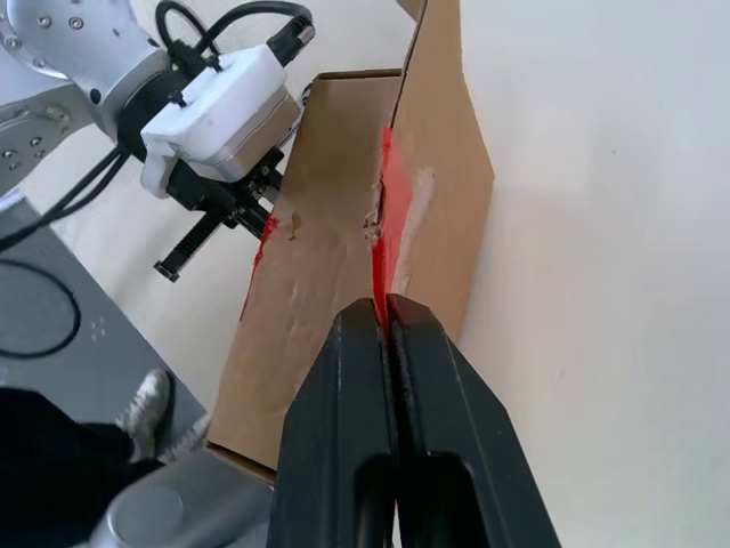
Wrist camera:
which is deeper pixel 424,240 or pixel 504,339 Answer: pixel 504,339
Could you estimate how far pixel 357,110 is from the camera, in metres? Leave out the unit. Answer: 0.155
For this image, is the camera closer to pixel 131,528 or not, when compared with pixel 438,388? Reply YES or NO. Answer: NO
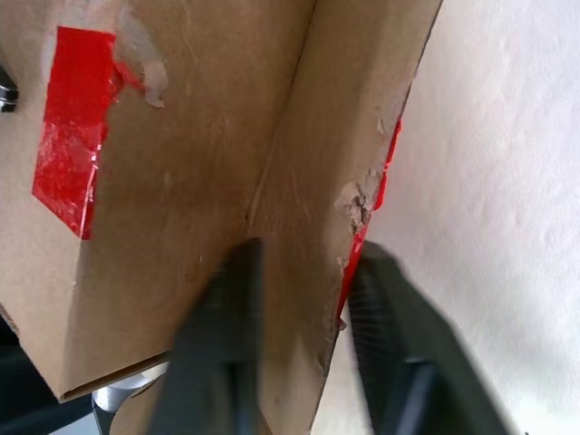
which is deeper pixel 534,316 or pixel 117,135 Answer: pixel 534,316
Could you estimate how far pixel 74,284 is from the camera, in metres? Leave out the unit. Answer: 0.068
